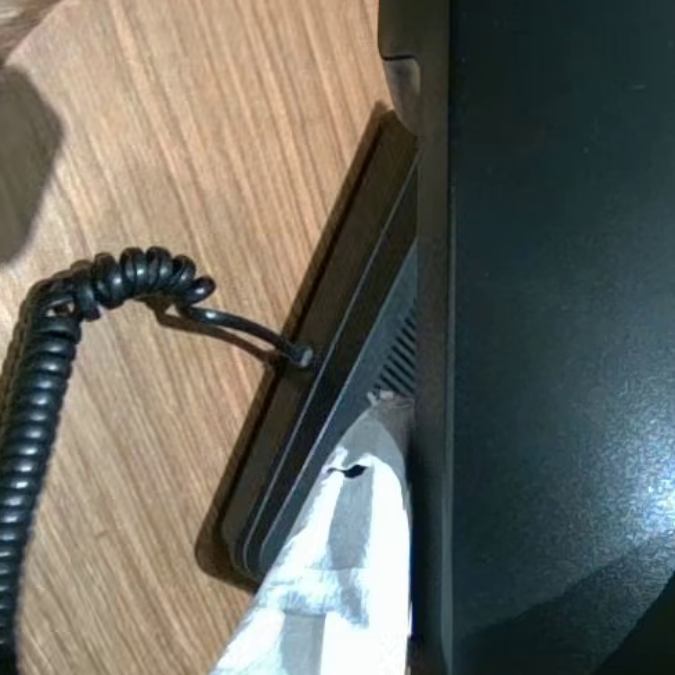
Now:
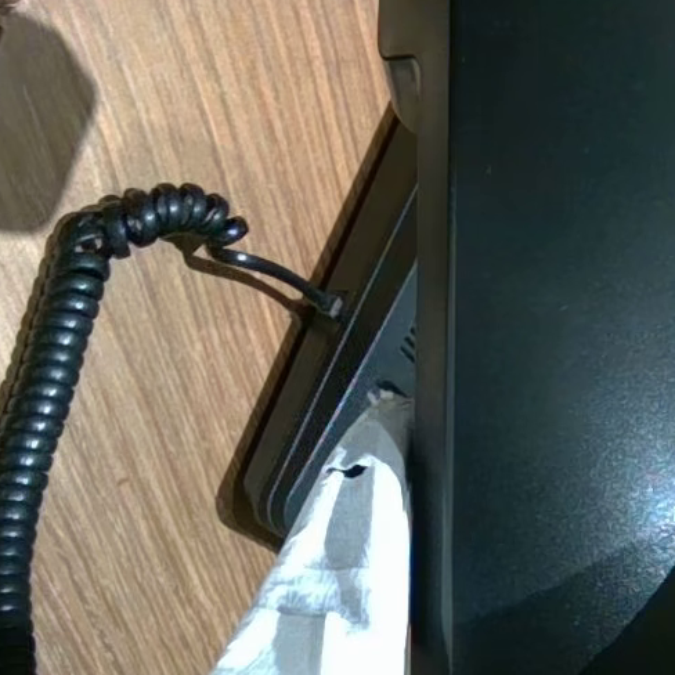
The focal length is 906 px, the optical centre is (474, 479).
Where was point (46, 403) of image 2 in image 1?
[25, 461]
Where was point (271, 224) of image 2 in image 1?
[241, 279]
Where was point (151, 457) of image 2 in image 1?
[128, 510]
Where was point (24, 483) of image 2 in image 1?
[7, 540]
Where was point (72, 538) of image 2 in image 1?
[52, 593]
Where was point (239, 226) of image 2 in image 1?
[207, 284]
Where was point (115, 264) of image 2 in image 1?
[87, 327]
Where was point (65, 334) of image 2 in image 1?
[41, 394]
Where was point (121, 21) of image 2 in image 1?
[87, 95]
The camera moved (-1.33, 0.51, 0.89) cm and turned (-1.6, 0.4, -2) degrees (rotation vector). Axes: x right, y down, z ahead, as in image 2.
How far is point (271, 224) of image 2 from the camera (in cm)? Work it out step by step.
Same point in image 1: (241, 279)
Lens distortion: small
Without the rotation = (241, 279) rotated by (1.6, -0.4, 2) degrees = (240, 244)
Parallax in x = 240 - 271 = -31 px
Pixels from centre = 240 - 474 = -234 px
Depth = (focal length * move right - pixels from centre * move ahead) / parallax = (906 * (-1.33) - (-234) * 0.89) / (-31) = (-1204.98 - (-208.26)) / (-31) = -996.72 / (-31) = 32.2 cm
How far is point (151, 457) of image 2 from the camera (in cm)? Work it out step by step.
Same point in image 1: (128, 510)
Lens distortion: small
Without the rotation = (128, 510) rotated by (1.6, -0.4, 2) degrees = (120, 473)
Parallax in x = 120 - 151 = -31 px
Pixels from centre = 120 - 474 = -354 px
Depth = (focal length * move right - pixels from centre * move ahead) / parallax = (906 * (-1.33) - (-354) * 0.89) / (-31) = (-1204.98 - (-315.06)) / (-31) = -889.92 / (-31) = 28.7 cm
